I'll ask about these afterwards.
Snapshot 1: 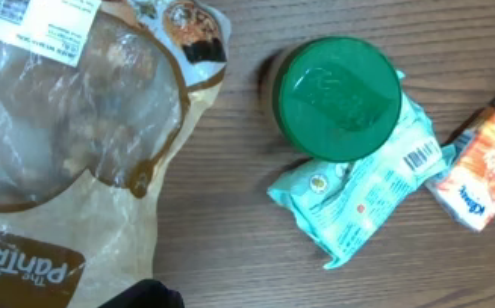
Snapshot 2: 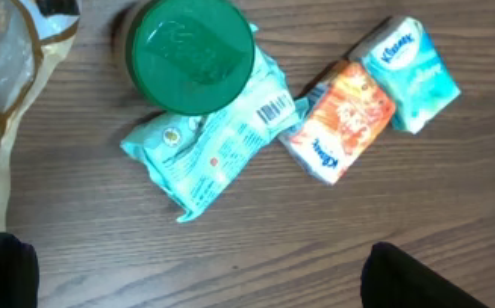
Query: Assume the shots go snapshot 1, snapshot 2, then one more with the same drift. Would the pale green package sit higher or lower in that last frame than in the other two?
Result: higher
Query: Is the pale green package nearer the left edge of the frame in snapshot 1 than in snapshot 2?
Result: no
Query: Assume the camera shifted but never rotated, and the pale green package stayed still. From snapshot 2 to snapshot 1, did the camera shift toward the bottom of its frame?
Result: no
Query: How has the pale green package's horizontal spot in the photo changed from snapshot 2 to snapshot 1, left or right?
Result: right
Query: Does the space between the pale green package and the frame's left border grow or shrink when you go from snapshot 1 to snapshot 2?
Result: shrink
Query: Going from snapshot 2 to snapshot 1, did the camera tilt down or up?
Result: up
